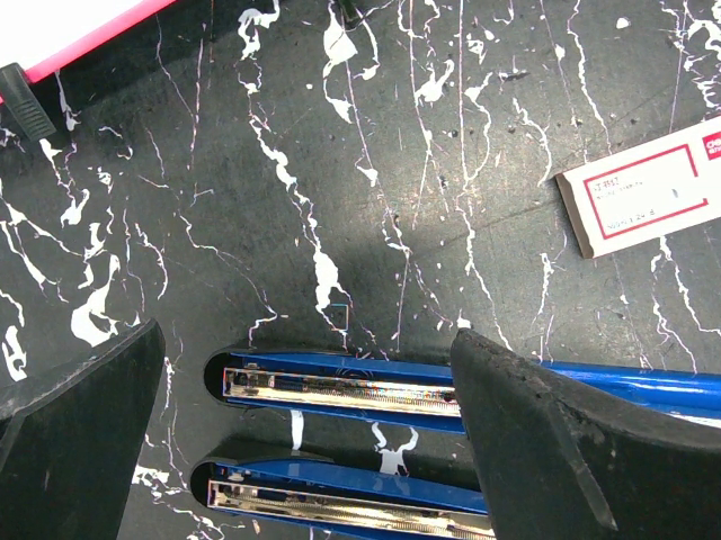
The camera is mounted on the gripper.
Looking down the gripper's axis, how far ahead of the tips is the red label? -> 8.1 cm
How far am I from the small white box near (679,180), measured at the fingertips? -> 16.9 cm
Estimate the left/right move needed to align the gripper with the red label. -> right 16.6 cm
